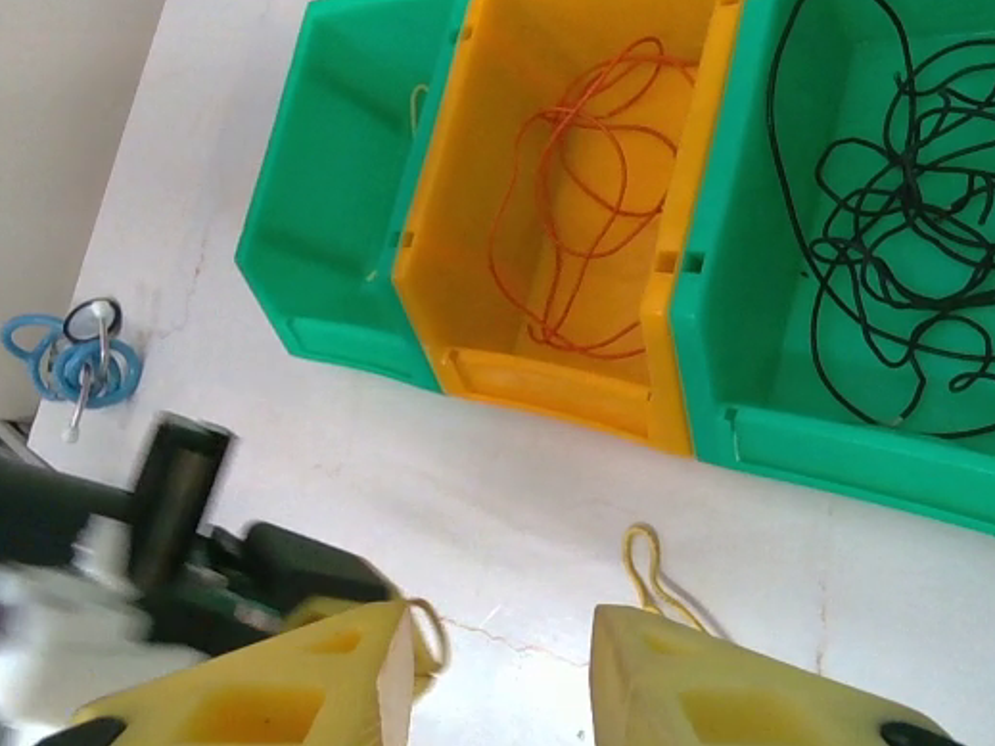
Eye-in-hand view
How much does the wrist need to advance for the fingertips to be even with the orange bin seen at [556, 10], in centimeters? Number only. 27.8
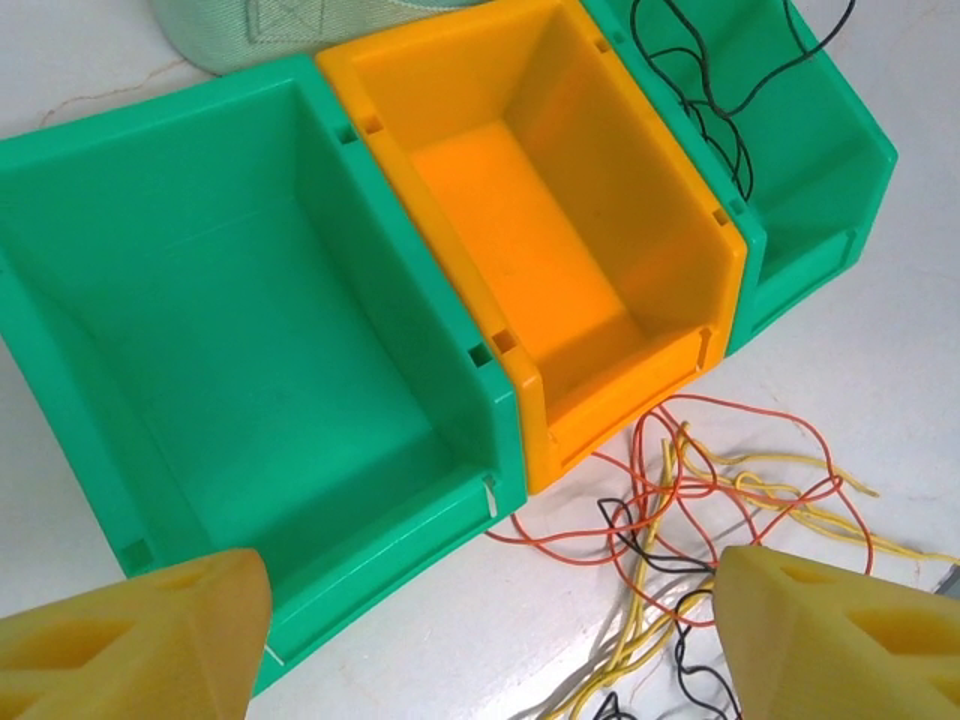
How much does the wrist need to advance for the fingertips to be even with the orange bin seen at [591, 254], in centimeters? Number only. 23.1
